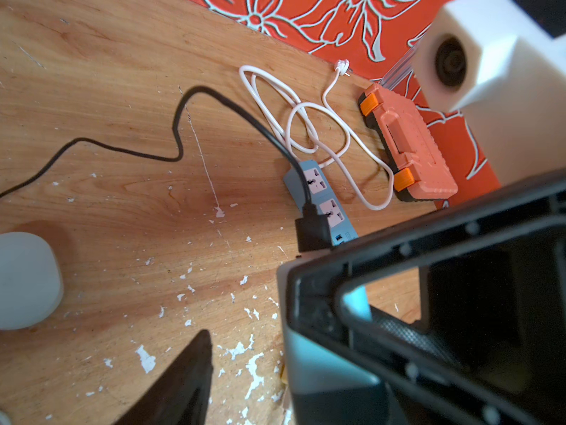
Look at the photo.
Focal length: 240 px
What's the depth to the white case @ x=12, y=280?
[A] 6.2 inches
[B] 3.0 inches
A
Point x=242, y=241 and point x=285, y=219: which of them is farther from the lens?
[A] point x=285, y=219
[B] point x=242, y=241
A
Estimate the camera's range to point x=402, y=68.
[A] 45.7 inches
[B] 27.1 inches
B
Identify the one closer to the camera: point x=406, y=68 or point x=73, y=22.
[A] point x=73, y=22
[B] point x=406, y=68
A
What's the camera's distance to the blue power strip @ x=324, y=198?
[A] 22.4 inches
[B] 13.1 inches
B
Estimate the real-world distance between the white case @ x=12, y=280 and point x=406, y=68.
[A] 24.1 inches
[B] 48.9 inches
[C] 34.3 inches
C
Along the viewing direction, how far away is point x=133, y=62?
[A] 2.7 inches
[B] 5.6 inches
[C] 11.6 inches
[D] 24.0 inches
C
What depth does the camera see point x=198, y=181 at?
[A] 2.8 inches
[B] 5.5 inches
[C] 11.0 inches
[D] 21.8 inches
C
